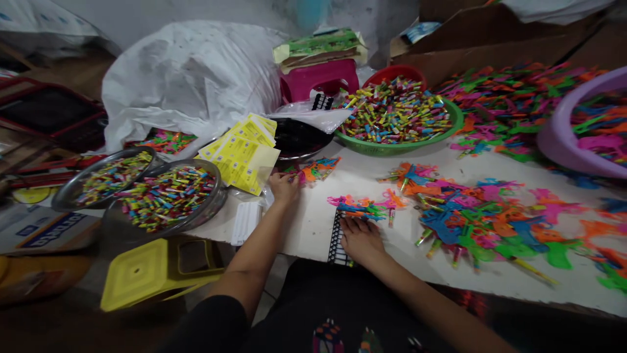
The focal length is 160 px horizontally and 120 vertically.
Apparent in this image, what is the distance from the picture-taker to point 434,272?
1.074 feet

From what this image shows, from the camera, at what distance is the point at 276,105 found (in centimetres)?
68.6

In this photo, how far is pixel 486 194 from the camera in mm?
385

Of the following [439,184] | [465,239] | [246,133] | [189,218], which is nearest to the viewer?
[465,239]

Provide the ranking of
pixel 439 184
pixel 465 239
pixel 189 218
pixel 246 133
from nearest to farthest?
pixel 465 239 → pixel 189 218 → pixel 439 184 → pixel 246 133

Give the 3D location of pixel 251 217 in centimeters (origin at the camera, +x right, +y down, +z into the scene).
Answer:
(-15.4, 14.9, 43.2)

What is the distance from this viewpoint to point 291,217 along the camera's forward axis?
17.52 inches

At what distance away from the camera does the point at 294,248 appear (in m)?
0.39

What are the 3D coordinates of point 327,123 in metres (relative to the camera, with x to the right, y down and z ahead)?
(0.053, -0.183, 0.400)

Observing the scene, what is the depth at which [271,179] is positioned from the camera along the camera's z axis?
433 millimetres

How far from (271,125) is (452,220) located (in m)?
0.57

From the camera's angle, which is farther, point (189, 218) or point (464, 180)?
point (464, 180)

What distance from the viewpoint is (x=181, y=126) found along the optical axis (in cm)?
69.9

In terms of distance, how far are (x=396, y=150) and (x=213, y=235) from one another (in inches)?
23.90

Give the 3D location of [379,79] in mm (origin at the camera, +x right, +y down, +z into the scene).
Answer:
(275, -488, 586)

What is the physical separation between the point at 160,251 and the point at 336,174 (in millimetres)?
917

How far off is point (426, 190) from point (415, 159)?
0.556 feet

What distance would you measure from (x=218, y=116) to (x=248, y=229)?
0.58 metres

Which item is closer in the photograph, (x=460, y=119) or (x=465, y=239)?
(x=465, y=239)

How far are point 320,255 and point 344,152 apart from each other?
0.42 metres

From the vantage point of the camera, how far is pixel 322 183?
0.50m

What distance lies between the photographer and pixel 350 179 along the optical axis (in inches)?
19.40
